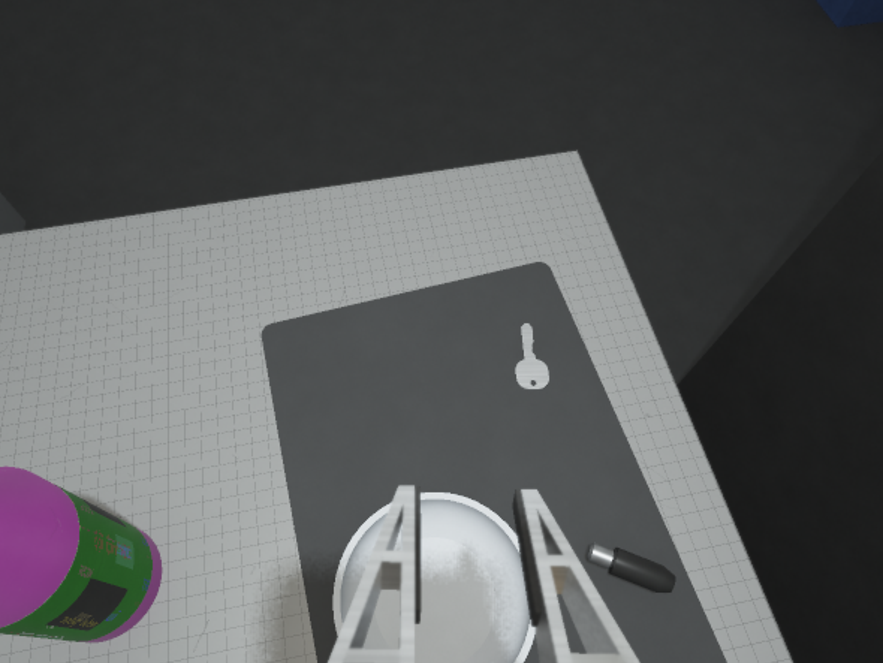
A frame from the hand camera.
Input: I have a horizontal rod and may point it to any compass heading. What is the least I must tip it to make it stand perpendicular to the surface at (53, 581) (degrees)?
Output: ~0 deg
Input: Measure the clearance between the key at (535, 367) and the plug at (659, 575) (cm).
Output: ~9.8 centimetres
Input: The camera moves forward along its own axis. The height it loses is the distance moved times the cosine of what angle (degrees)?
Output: ~28 deg
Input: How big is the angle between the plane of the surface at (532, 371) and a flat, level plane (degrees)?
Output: ~0 deg
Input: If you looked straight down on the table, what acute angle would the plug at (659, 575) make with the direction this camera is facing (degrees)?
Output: ~72 deg
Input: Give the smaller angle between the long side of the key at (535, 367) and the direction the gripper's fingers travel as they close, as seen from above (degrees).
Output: ~88 deg
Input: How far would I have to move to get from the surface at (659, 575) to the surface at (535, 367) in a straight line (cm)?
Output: ~14.1 centimetres
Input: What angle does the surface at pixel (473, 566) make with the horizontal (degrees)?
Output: ~1 deg
